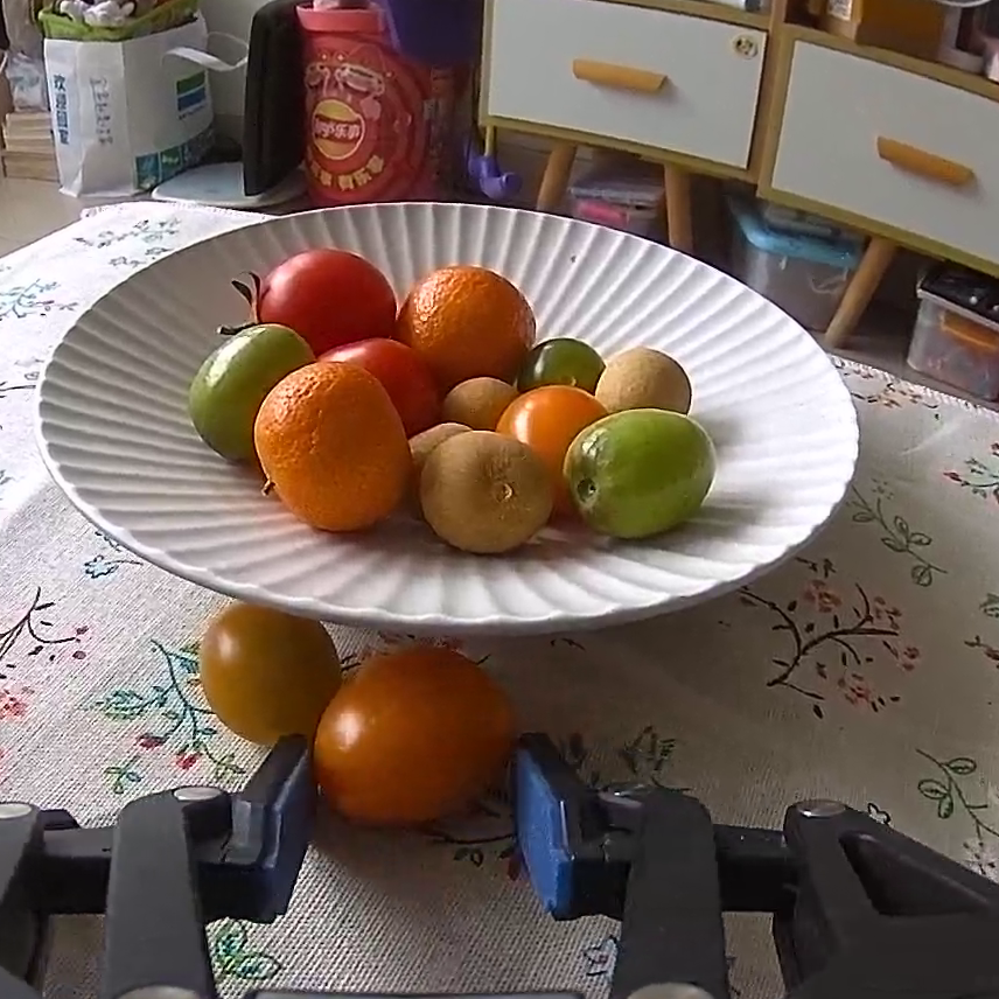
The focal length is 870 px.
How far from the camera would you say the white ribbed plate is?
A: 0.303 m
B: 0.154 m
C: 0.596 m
B: 0.154 m
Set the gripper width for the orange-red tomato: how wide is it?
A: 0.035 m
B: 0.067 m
A: 0.035 m
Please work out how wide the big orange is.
0.030 m.
